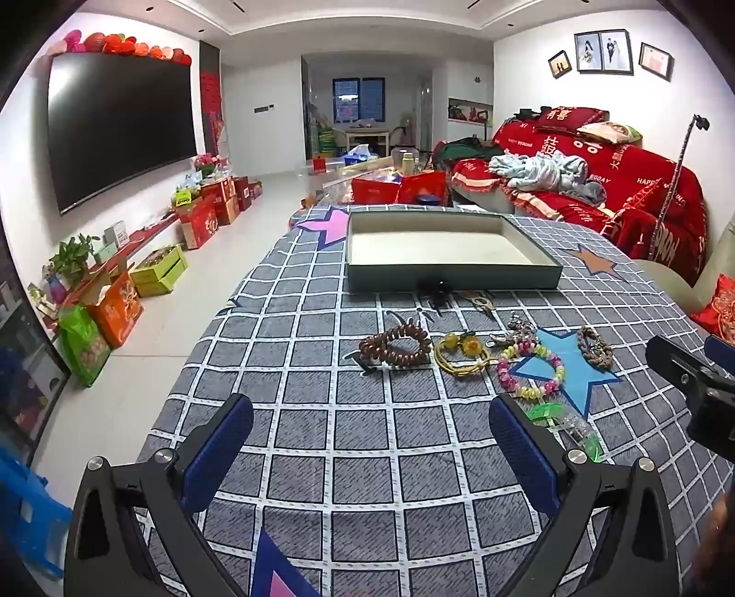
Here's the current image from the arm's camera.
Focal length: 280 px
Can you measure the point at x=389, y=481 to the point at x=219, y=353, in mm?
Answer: 198 mm
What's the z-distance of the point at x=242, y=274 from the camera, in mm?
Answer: 1559 mm
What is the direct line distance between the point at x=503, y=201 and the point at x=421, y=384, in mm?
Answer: 1841 mm
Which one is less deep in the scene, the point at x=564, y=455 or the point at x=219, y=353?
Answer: the point at x=564, y=455
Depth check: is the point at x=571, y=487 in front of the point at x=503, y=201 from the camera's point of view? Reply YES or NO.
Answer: YES
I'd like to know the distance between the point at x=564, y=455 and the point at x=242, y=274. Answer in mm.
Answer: 1730 mm
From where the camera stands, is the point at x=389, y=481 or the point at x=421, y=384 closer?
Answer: the point at x=389, y=481
